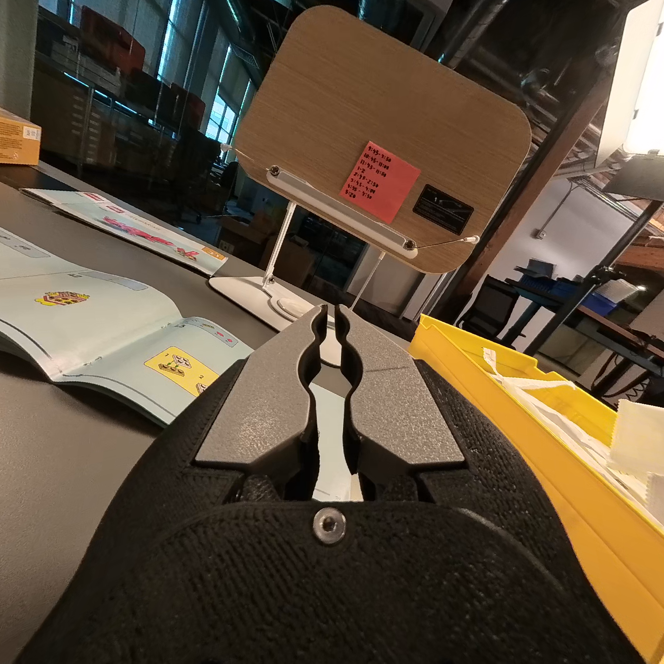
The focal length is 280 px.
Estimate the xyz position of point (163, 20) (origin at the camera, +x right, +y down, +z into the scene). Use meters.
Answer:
(-2.268, -4.194, 3.747)

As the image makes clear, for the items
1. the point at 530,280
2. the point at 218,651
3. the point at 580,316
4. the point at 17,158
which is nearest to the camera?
the point at 218,651

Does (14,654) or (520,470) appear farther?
(14,654)

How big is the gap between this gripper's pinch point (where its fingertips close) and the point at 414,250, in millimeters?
238

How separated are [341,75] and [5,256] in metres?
0.406

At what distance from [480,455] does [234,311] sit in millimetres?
327

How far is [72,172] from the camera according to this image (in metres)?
2.672

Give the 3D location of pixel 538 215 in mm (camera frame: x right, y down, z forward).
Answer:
(3190, -1802, 4301)

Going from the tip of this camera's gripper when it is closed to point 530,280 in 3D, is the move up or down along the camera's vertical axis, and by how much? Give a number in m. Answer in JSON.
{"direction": "up", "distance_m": 0.390}

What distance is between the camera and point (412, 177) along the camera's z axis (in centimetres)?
36.0

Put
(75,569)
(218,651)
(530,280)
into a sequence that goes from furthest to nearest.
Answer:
(530,280)
(75,569)
(218,651)

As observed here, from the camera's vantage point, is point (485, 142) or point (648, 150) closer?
point (485, 142)

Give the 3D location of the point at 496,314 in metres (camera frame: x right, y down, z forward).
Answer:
(1.653, -0.172, 2.800)

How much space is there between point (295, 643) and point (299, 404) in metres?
0.047

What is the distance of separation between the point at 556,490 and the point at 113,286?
360 millimetres

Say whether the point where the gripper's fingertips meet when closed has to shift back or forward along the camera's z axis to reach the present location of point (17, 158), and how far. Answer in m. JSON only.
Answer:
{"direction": "forward", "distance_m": 0.261}

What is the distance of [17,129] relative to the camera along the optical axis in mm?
398

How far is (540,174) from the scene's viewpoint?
239.5cm

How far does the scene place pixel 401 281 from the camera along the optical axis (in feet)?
13.681

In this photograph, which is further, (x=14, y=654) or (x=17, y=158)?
(x=17, y=158)

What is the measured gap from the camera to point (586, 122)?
225.5cm

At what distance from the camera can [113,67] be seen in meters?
2.740

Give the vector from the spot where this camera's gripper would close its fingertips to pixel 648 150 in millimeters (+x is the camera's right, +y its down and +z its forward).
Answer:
(615, -338, 388)

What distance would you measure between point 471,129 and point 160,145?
4575mm

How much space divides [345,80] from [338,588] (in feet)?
1.560

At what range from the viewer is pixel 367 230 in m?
0.350

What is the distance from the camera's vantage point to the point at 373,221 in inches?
13.47
